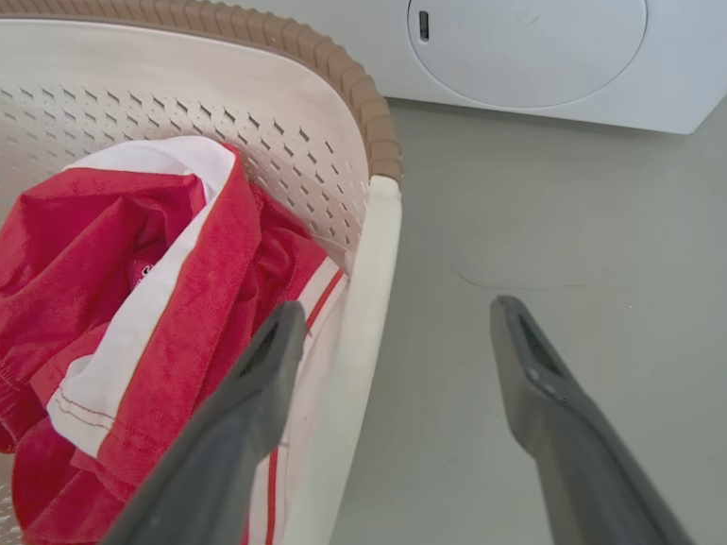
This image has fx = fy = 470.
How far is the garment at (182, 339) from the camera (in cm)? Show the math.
Real size ~ 16.4 cm
Edge pixels: (13, 498), (303, 227)
Size in pixels = sqrt((303 - 13)**2 + (498 - 227)**2) = 397 px
Depth = focal length * real size / size in pixels = 470 * 16.4 / 397 = 19.4 cm
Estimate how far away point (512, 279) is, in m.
0.267
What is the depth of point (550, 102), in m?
0.246
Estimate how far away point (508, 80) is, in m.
0.237
